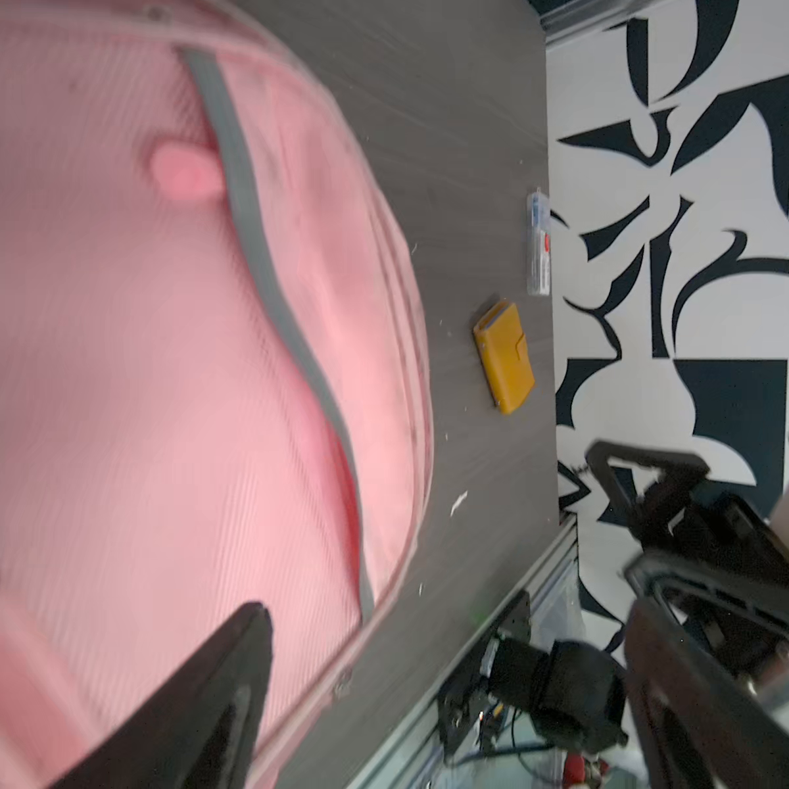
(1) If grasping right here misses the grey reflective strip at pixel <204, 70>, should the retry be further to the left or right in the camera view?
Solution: Left.
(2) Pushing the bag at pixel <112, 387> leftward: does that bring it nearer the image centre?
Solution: No.
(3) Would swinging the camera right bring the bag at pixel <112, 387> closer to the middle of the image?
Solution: No.
